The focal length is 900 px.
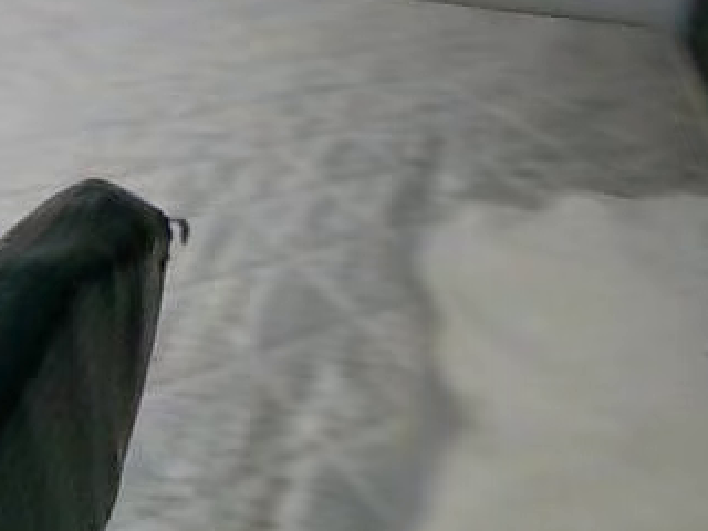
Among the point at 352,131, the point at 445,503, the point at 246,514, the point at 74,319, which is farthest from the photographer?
the point at 352,131

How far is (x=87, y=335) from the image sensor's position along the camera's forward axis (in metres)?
0.077

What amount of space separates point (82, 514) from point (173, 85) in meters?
0.968

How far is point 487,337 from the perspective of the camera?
510 millimetres

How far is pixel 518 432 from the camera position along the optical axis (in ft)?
1.418

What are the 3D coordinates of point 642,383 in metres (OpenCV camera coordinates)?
(0.137, 0.056, 0.425)

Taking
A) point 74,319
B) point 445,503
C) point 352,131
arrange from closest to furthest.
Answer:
point 74,319
point 445,503
point 352,131

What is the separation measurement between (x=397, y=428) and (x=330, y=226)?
0.241m

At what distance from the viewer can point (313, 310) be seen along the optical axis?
70.4 centimetres

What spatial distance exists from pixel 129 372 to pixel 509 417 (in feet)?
1.217

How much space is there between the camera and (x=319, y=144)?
0.922 m

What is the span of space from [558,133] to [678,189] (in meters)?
0.148

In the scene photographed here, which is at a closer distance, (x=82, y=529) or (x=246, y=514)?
(x=82, y=529)

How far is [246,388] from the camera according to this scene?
630 millimetres

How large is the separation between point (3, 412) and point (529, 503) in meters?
0.357

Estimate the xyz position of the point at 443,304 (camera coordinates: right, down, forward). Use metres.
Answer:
(0.057, 0.024, 0.566)

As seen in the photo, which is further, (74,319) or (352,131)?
(352,131)

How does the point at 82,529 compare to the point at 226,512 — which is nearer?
the point at 82,529

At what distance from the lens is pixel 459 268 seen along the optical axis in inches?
23.35

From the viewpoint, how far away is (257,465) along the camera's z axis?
0.577 metres

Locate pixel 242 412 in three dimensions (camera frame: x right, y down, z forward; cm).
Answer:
(-7.3, 9.7, 61.2)

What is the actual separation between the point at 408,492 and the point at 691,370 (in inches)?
8.45

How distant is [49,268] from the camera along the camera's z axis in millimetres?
75
